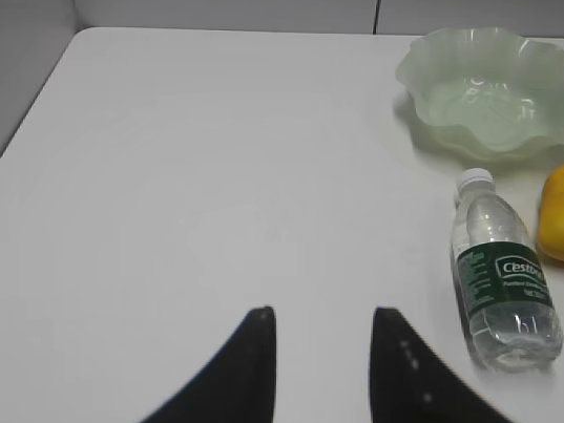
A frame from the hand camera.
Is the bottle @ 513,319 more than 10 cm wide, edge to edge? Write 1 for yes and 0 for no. 0
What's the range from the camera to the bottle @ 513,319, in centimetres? ~35.3 cm
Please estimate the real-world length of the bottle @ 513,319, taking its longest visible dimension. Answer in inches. ~6.9 in
